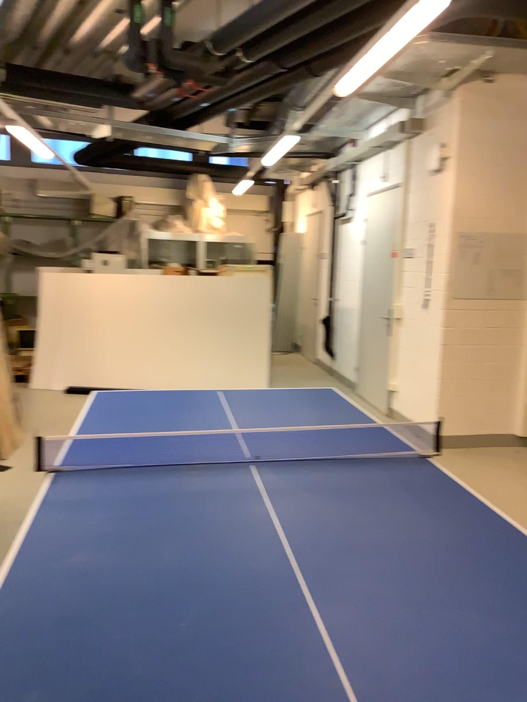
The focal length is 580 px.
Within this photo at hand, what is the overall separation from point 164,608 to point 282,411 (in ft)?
5.81

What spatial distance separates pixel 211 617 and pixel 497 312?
4184mm

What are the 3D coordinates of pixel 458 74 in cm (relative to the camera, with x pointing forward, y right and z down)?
(438, 147, -202)

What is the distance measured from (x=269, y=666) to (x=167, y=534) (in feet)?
2.02

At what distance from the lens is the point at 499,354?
16.1 ft

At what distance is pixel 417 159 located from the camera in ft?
16.0

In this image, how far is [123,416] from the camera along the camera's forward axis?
2857 millimetres

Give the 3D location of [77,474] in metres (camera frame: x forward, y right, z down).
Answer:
(2.17, -0.69, 0.49)

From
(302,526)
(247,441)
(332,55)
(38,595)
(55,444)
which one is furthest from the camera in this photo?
(332,55)

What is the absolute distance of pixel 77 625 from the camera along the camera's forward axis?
1276 millimetres

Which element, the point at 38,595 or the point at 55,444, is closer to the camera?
the point at 38,595

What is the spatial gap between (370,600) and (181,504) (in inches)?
29.1

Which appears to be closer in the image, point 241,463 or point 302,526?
point 302,526

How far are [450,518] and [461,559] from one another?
26 centimetres

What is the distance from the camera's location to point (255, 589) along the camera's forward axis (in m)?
1.44

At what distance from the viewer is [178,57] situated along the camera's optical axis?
411 centimetres

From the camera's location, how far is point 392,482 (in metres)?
2.15

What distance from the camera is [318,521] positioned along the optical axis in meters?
1.82

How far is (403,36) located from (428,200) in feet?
6.34

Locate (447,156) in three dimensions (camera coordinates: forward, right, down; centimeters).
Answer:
(474, 150, -152)

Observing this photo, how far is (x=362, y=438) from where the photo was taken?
2.44 metres

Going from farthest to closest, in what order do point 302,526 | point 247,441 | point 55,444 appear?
point 247,441 → point 55,444 → point 302,526

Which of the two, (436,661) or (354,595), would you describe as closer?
(436,661)
